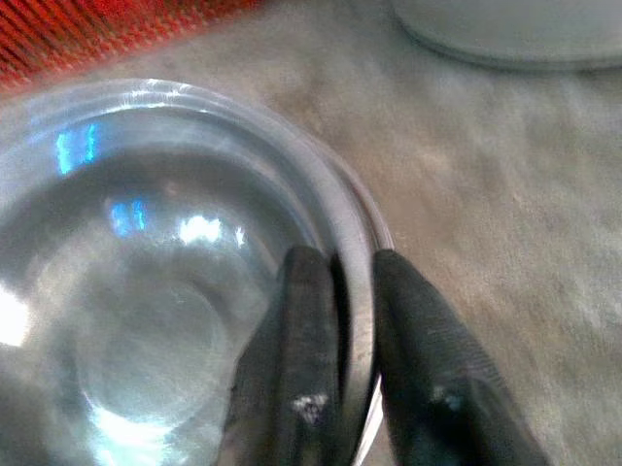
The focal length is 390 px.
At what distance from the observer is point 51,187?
13.7 cm

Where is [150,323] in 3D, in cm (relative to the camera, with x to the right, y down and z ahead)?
(-5.7, 3.4, 13.9)

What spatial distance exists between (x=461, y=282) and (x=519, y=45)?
0.117 metres

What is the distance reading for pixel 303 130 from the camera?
0.214 m

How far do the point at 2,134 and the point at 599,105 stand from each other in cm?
24.3

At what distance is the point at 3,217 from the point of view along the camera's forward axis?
13.1 cm

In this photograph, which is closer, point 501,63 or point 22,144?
point 22,144

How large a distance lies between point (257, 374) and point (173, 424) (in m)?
0.079

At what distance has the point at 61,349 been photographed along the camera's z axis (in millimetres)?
135

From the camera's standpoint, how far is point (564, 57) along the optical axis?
0.585ft

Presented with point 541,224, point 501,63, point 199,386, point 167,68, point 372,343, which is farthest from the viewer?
point 167,68

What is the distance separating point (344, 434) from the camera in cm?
6.7

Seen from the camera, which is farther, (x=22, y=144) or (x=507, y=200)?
(x=507, y=200)

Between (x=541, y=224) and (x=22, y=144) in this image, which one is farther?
(x=541, y=224)

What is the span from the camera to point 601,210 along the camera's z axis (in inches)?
6.02

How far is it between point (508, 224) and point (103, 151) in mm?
155

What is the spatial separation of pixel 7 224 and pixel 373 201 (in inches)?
5.36

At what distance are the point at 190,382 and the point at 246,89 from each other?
0.182m

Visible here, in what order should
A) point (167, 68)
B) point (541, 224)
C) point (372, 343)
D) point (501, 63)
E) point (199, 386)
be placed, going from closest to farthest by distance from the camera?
1. point (372, 343)
2. point (199, 386)
3. point (541, 224)
4. point (501, 63)
5. point (167, 68)

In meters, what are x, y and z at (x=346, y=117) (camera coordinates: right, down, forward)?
(0.019, -0.059, 0.213)

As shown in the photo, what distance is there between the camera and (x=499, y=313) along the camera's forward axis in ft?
0.451

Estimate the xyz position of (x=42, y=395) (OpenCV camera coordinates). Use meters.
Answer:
(-0.086, 0.054, 0.125)

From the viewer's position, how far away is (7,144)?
0.431 feet
